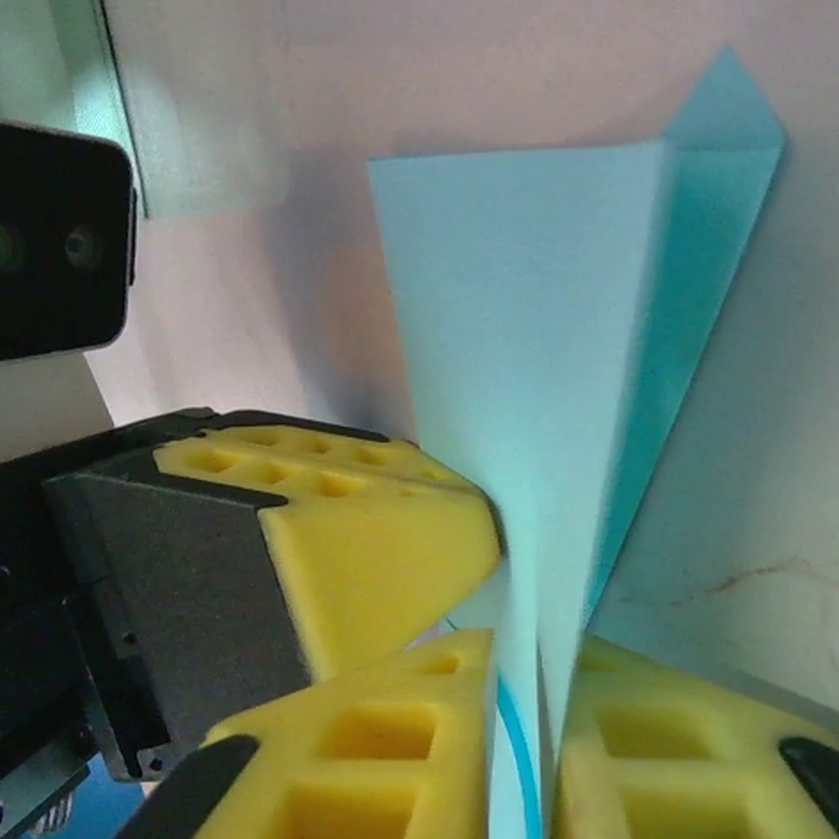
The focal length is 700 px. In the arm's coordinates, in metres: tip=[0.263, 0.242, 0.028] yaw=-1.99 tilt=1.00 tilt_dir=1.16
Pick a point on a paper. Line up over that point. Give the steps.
Paper: pixel (560, 278)
Going straight down, the gripper lands at: (621, 611)
Gap right in the image ≈ -0.014 m
Gap up in the image ≈ 0.047 m
Image right, in the arm's axes = (cos(yaw), sin(yaw)) = (cos(-1.99), sin(-1.99)) = (-0.407, -0.913)
Image up, in the arm's axes = (-sin(yaw), cos(yaw)) = (0.913, -0.407)
Move = gap right × image right + gap up × image up = -0.014 × (-0.407, -0.913) + 0.047 × (0.913, -0.407) = (0.049, -0.006) m
Goal = tip + move = (0.263, 0.242) + (0.049, -0.006) = (0.312, 0.236) m
Distance to move = √(0.049² + (-0.006)²) = 0.049 m
Lined up already (within 0.02 m)? 0.049 ≥ 0.02, so no
